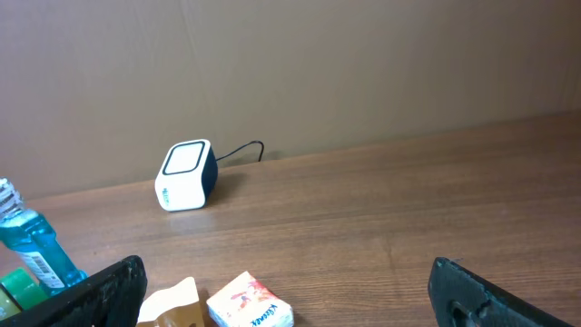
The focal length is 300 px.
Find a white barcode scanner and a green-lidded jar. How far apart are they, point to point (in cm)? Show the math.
White barcode scanner: at (186, 178), depth: about 50.3 cm
Green-lidded jar: at (23, 294), depth: about 32.6 cm
Offset in the image plane: about 17.2 cm
Depth offset = 50.3 - 32.6 = 17.7 cm
Distance = sqrt(offset in the image plane^2 + depth offset^2) = sqrt(17.2^2 + 17.7^2) = 24.7 cm
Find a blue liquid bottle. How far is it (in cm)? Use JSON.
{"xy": [27, 232], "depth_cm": 30.6}
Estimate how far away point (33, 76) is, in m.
0.608
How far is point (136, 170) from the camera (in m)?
0.690
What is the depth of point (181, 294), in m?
0.320
